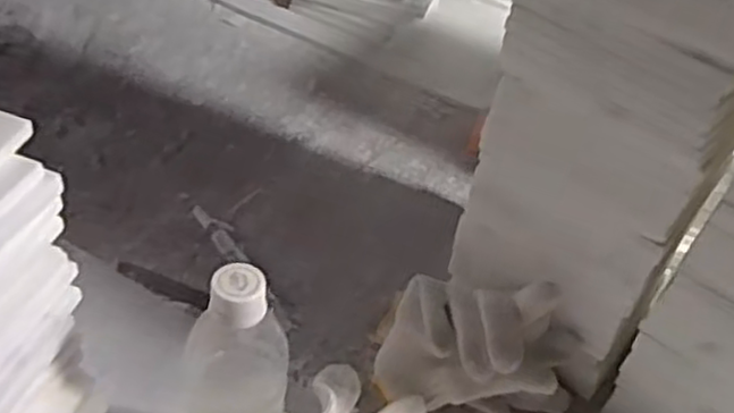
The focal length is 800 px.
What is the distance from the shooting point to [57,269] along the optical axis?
474 mm

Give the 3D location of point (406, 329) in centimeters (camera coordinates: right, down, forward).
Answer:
(3.2, 9.9, 63.6)

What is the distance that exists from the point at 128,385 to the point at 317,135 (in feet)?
1.284

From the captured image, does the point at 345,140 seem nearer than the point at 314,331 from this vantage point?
No

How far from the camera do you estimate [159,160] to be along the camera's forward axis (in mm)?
859

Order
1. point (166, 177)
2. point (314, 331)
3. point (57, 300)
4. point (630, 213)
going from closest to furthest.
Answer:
1. point (57, 300)
2. point (630, 213)
3. point (314, 331)
4. point (166, 177)

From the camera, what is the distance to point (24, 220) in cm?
43.7

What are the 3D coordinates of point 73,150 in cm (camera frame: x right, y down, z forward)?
(-30.6, -5.8, 85.0)

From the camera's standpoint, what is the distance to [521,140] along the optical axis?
22.43 inches

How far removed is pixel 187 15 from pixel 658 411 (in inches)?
30.78

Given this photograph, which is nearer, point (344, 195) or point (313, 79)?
point (344, 195)

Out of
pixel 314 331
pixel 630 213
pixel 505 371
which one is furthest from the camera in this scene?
pixel 314 331

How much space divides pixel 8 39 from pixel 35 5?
3.46 inches

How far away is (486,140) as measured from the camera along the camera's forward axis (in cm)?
59.2

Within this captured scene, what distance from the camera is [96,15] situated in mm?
1071

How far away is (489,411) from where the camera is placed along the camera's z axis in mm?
645

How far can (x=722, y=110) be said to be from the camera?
1.555 feet

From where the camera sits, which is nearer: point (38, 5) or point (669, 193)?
point (669, 193)

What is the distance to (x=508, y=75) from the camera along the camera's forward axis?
1.808ft

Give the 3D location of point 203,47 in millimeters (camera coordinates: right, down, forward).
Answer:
(-207, -201, 1035)

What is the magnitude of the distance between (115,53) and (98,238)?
13.16 inches

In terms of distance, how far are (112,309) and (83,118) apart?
0.302m

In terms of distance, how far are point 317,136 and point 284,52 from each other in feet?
0.563
